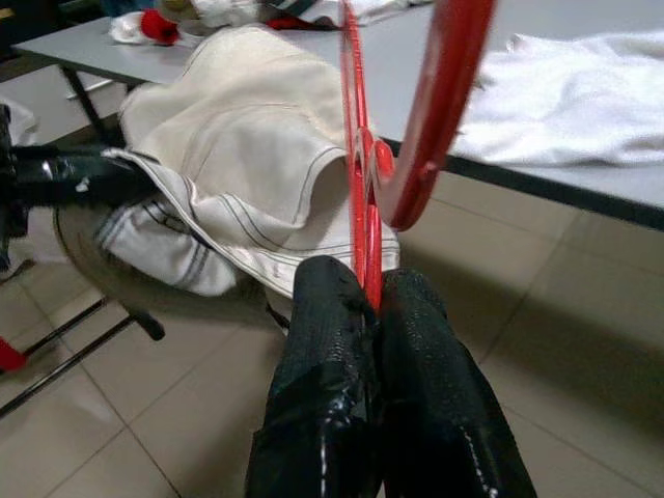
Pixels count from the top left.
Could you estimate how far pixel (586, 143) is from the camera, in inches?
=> 11.4 in
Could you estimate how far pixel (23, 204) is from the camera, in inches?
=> 10.2 in
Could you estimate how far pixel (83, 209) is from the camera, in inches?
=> 10.7 in
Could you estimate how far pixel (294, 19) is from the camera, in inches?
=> 23.8 in
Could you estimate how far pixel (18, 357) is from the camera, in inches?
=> 42.0 in
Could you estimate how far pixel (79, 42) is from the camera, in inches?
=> 33.1 in
